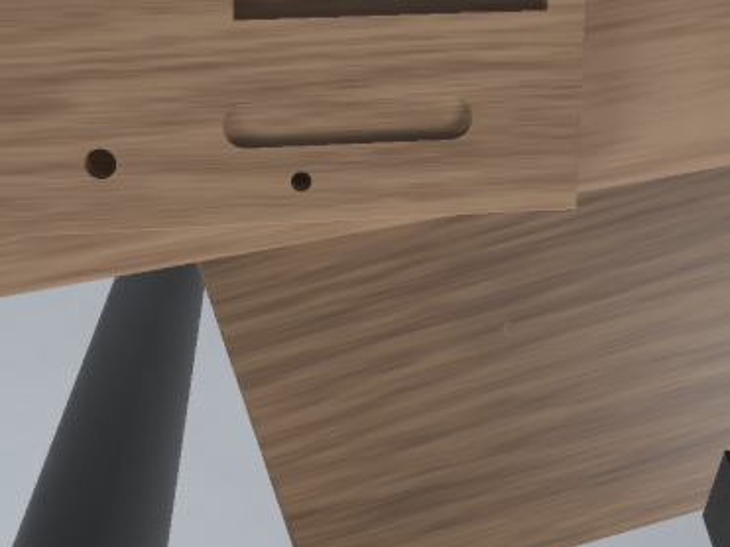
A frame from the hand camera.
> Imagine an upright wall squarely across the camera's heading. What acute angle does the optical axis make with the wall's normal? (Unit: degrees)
68 degrees.
